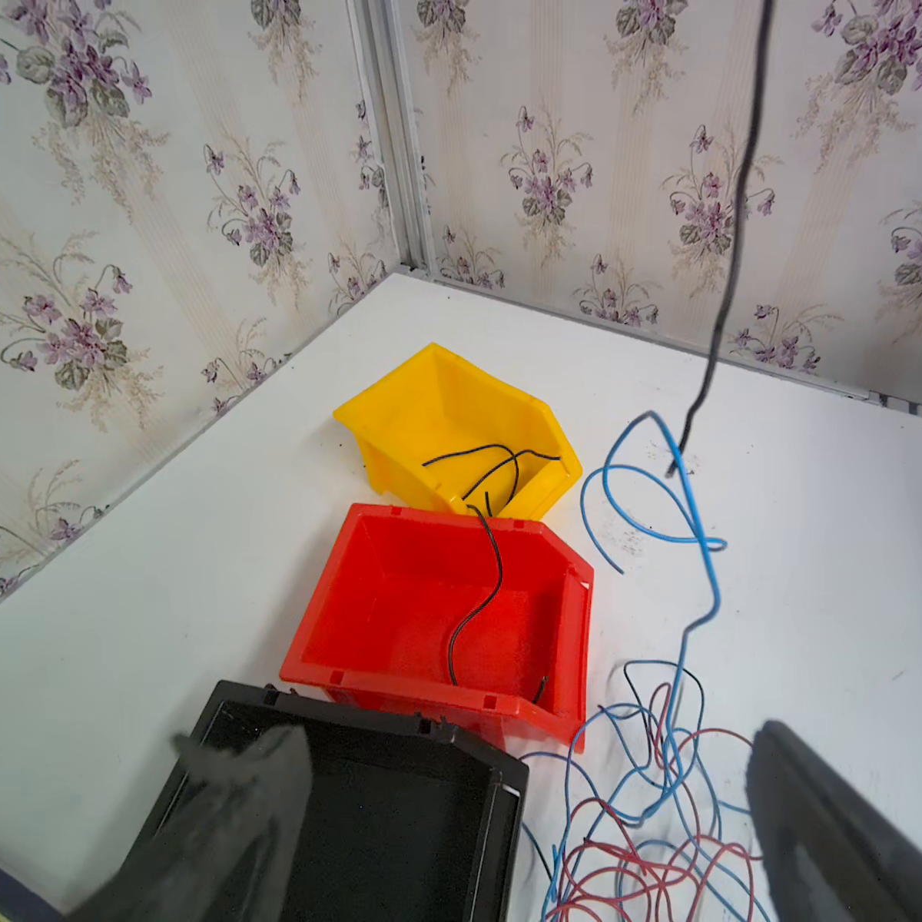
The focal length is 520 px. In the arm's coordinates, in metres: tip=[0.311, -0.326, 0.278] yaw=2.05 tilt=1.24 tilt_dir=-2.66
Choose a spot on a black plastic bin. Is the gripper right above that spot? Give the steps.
Black plastic bin: pixel (376, 722)
Going straight down, the gripper lands at: (532, 908)
Offset right in the image: about -0.084 m
Offset up in the image: about 0.068 m
Image right, in the arm's axes = (cos(yaw), sin(yaw)) = (cos(2.05), sin(2.05)) = (-0.461, 0.887)
Image up, in the arm's axes = (-sin(yaw), cos(yaw)) = (-0.887, -0.461)
Move = offset right * image right + offset up * image up = -0.084 * (-0.461, 0.887) + 0.068 * (-0.887, -0.461) = (-0.022, -0.106) m
Target = tip + move = (0.311, -0.326) + (-0.022, -0.106) = (0.289, -0.432) m
Distance to move = sqrt((-0.022)^2 + (-0.106)^2) = 0.108 m
Lined up (within 0.02 m)? 0.108 >= 0.02, so no
